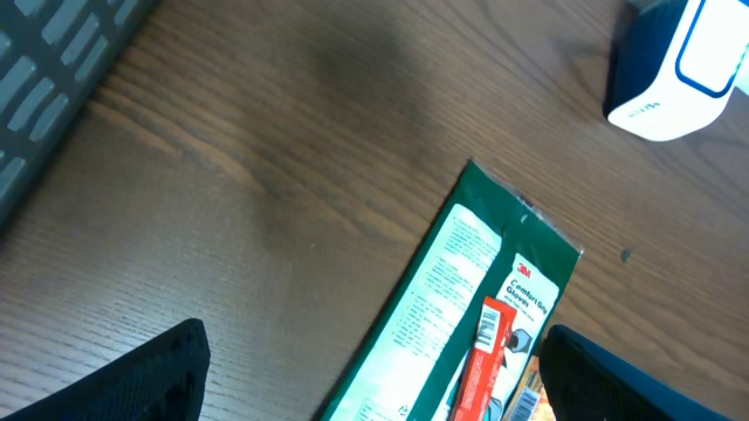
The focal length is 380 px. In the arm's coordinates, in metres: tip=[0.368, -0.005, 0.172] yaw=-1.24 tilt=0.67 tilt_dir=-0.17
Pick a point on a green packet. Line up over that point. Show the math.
Green packet: at (493, 252)
Spot straight below the gripper: (281, 289)
Offset right in the picture ~ 0.166 m
Offset up in the picture ~ 0.029 m
Picture right, in the arm's axes = (cos(yaw), sin(yaw)) = (cos(-1.24), sin(-1.24)) = (0.325, -0.946)
Picture up, in the arm's axes = (-sin(yaw), cos(yaw)) = (0.946, 0.325)
Move = offset right * picture right + offset up * picture up = 0.166 * (0.325, -0.946) + 0.029 * (0.946, 0.325) = (0.081, -0.148) m
Target = tip + move = (0.368, -0.005) + (0.081, -0.148) = (0.449, -0.153) m
Length of the move = sqrt(0.081**2 + (-0.148)**2) = 0.169 m
Already lined up (within 0.02 m)? 0.169 >= 0.02, so no
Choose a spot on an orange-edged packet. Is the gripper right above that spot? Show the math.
Orange-edged packet: at (497, 313)
Spot straight below the gripper: (281, 289)
Offset right in the picture ~ 0.167 m
Offset up in the picture ~ -0.020 m
Picture right, in the arm's axes = (cos(yaw), sin(yaw)) = (cos(-1.24), sin(-1.24)) = (0.325, -0.946)
Picture up, in the arm's axes = (-sin(yaw), cos(yaw)) = (0.946, 0.325)
Move = offset right * picture right + offset up * picture up = 0.167 * (0.325, -0.946) + (-0.020) * (0.946, 0.325) = (0.035, -0.164) m
Target = tip + move = (0.368, -0.005) + (0.035, -0.164) = (0.403, -0.169) m
Length of the move = sqrt(0.035**2 + (-0.164)**2) = 0.168 m
Lined up (within 0.02 m)? 0.168 >= 0.02, so no
